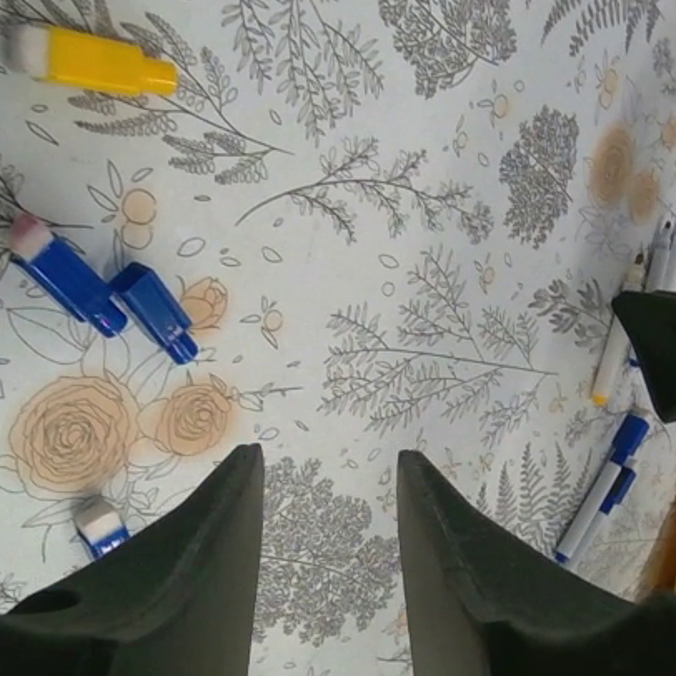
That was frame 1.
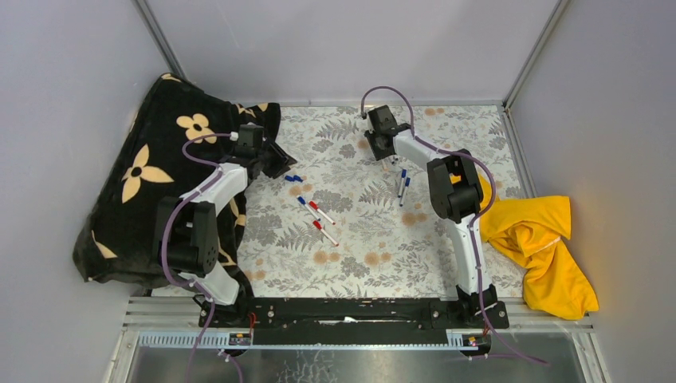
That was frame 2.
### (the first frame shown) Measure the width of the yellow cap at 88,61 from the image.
Something like 1.3 cm.

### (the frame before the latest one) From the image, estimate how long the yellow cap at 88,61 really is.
4.3 cm or so.

